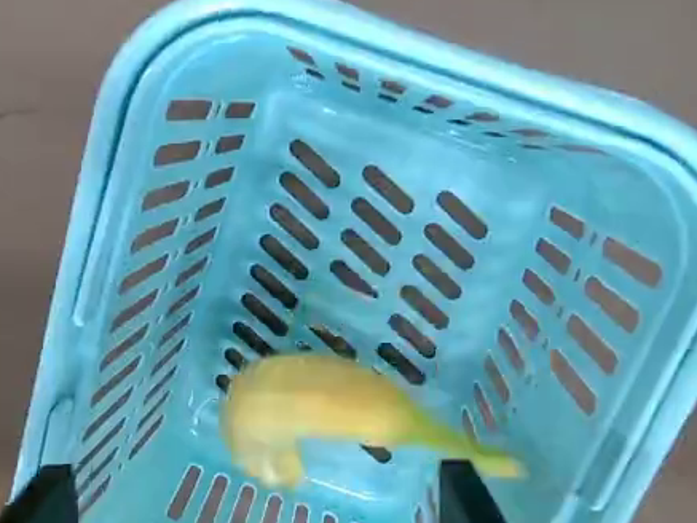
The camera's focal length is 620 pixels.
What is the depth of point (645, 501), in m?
0.354
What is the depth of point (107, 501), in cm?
30.4
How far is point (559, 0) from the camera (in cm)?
29.9
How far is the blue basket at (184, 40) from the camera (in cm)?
19.4
